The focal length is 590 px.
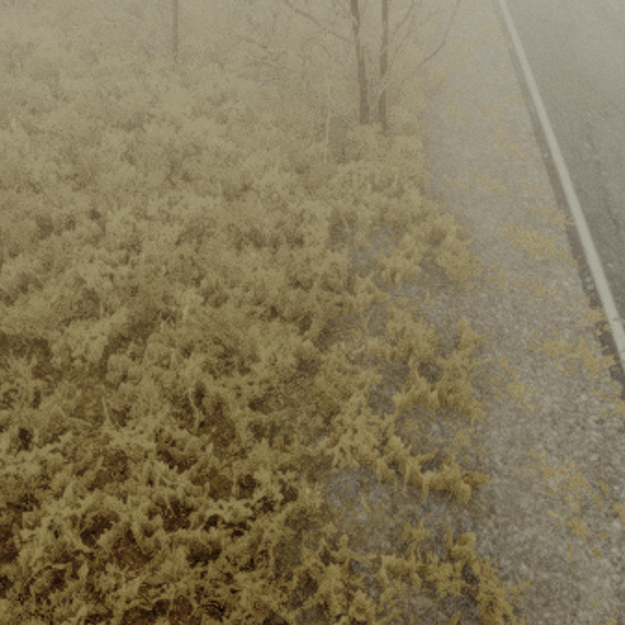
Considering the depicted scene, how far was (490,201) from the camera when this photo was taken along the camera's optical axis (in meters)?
9.39

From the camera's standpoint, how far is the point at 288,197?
8303mm

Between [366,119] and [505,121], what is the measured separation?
346 centimetres

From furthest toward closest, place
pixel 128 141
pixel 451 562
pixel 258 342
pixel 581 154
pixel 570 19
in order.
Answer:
pixel 570 19 > pixel 581 154 > pixel 128 141 > pixel 258 342 > pixel 451 562

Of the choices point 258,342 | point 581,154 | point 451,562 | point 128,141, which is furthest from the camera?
point 581,154

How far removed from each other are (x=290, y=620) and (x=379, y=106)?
7.61 meters

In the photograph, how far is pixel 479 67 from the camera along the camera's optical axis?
1250 cm

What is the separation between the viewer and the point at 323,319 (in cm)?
751

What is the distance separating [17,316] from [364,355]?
3.73 metres

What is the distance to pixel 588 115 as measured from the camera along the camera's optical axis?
444 inches

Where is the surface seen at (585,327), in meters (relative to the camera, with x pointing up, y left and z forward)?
(-0.17, -3.71, 7.81)

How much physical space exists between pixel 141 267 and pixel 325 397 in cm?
282

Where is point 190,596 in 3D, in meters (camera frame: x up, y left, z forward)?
(-2.23, 0.94, 5.30)

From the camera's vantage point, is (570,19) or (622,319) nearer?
(622,319)

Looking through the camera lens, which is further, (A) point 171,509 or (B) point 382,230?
(B) point 382,230

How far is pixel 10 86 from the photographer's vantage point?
9631 millimetres

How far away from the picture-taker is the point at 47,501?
225 inches

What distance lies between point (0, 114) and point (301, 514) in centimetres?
754

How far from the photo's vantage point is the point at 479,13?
572 inches

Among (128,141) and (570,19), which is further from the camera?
(570,19)

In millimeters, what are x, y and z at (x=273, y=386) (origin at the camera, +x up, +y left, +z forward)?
(-784, 403, 7007)

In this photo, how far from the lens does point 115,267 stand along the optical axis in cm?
719

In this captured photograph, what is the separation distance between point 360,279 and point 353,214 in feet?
4.92
